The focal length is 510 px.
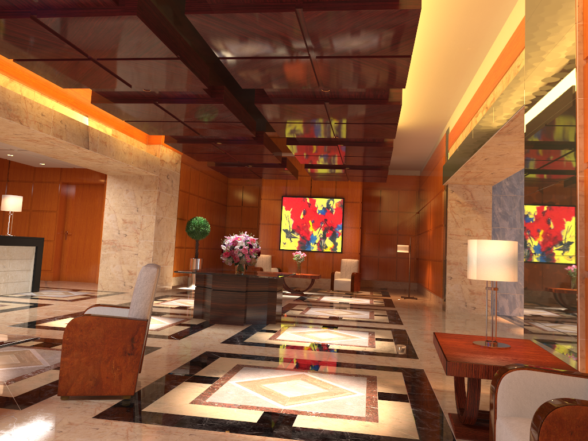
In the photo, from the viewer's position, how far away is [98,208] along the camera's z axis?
14.0 meters

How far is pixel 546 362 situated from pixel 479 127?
4.95 meters

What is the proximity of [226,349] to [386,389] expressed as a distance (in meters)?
2.05

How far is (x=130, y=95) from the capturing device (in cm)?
779

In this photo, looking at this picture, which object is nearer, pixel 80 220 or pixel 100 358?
pixel 100 358

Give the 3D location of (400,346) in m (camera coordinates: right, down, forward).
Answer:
(1.34, 1.84, 6.40)

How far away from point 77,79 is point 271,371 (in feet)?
15.5

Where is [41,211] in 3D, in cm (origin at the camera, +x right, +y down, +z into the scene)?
(-690, 31, 1388)

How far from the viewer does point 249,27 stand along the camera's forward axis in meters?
4.98

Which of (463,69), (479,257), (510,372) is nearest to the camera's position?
(510,372)

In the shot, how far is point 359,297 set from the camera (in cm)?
1348

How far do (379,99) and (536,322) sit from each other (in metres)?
3.86

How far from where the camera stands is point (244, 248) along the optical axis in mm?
7988

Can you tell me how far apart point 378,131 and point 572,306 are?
18.0ft

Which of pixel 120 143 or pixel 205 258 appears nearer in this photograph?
pixel 120 143

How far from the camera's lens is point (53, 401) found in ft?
11.7

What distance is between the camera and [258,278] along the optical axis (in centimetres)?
776

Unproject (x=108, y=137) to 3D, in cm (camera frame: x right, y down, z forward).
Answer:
(-355, -120, 973)

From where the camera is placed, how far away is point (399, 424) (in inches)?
135

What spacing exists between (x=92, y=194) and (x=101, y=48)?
916 centimetres

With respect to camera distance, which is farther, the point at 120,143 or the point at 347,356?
the point at 120,143

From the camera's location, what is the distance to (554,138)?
430cm

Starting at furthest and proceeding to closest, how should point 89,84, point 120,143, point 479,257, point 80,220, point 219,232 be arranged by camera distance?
1. point 219,232
2. point 80,220
3. point 120,143
4. point 89,84
5. point 479,257
